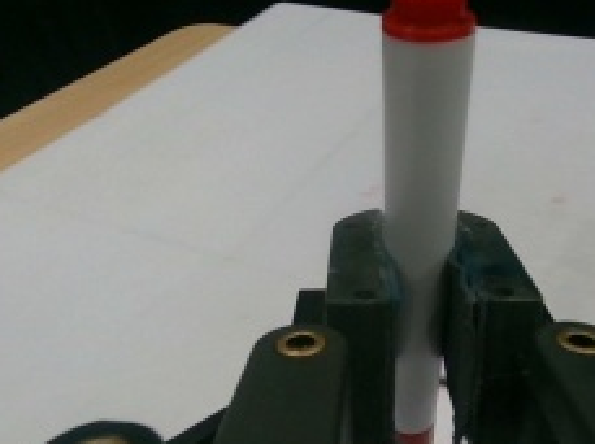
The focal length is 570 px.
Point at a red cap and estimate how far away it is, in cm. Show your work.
Location: (427, 16)
Opposite edges: (388, 12), (468, 12)
Span in the image = 468 - 388 = 80 px
Real span ~ 1.0 cm
Depth = focal length * real span / span in the image = 570 * 1.0 / 80 = 7.1 cm
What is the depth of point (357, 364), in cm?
8.1
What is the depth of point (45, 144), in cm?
32.7
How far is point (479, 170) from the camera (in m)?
0.267
